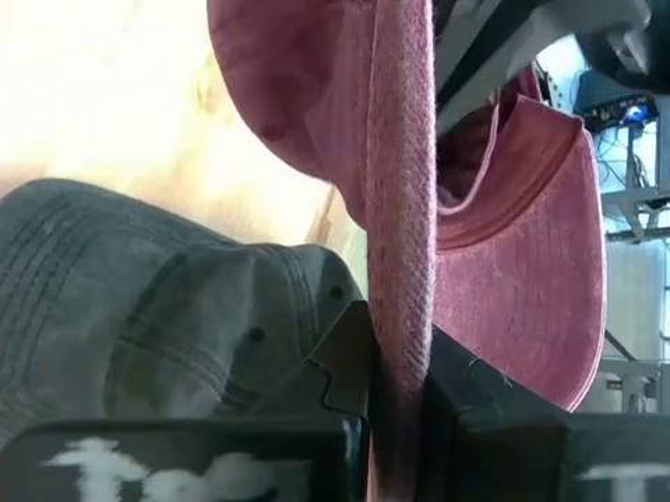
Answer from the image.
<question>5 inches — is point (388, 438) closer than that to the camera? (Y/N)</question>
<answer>Y.</answer>
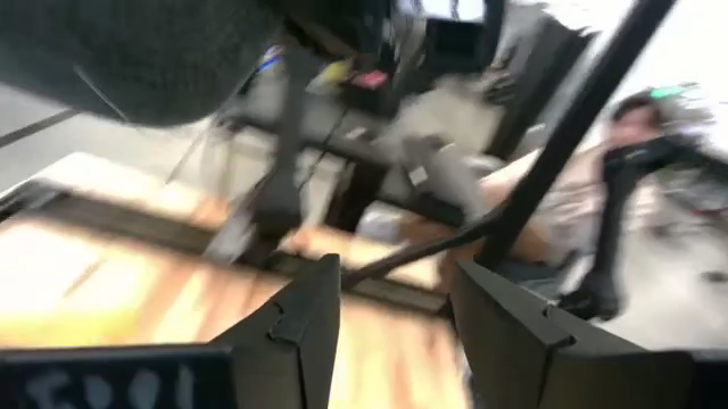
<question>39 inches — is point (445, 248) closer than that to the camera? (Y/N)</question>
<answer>Y.</answer>
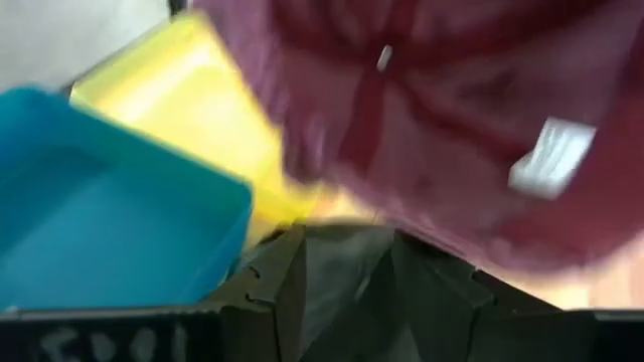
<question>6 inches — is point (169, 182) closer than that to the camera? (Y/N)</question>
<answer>N.</answer>
